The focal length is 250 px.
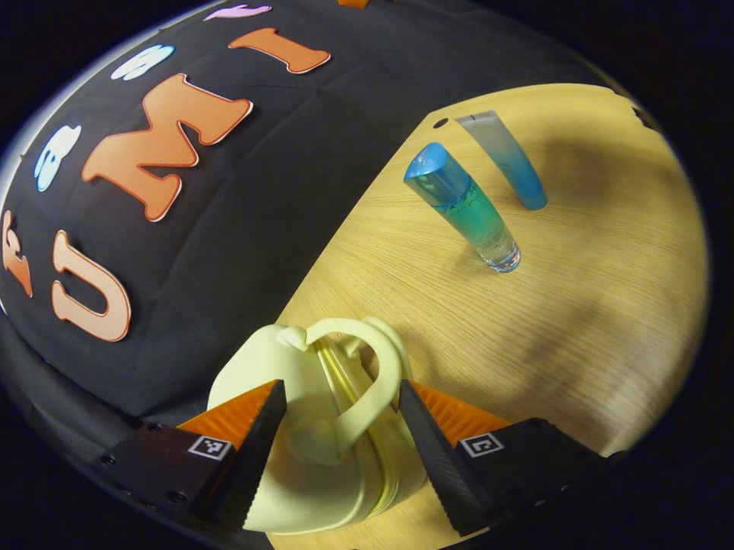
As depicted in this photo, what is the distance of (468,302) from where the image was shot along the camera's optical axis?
0.798ft

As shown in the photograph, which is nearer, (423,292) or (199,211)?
(423,292)

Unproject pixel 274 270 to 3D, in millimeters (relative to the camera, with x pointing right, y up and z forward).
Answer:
(-238, 13, 601)

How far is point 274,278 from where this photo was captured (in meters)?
0.61

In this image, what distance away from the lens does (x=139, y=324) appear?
438 millimetres

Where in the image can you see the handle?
(365, 381)

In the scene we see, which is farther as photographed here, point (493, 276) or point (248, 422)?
point (493, 276)

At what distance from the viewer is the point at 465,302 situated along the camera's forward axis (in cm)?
24.6

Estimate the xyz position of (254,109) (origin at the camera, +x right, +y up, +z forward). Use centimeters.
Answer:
(-25.9, 46.8, 42.2)

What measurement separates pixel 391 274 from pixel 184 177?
1.669 ft

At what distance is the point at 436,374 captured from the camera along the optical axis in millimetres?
222

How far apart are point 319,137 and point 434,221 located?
0.43 meters

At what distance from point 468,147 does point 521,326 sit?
0.38 meters

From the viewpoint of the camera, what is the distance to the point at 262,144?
471 millimetres

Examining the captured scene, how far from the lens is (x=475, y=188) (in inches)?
6.37

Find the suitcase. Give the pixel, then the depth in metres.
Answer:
[310, 451], 0.105 metres

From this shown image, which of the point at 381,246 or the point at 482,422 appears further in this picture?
the point at 381,246

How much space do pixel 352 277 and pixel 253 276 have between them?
0.927 feet

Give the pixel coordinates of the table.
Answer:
(578,321)

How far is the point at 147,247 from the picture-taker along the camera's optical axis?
40.1 centimetres
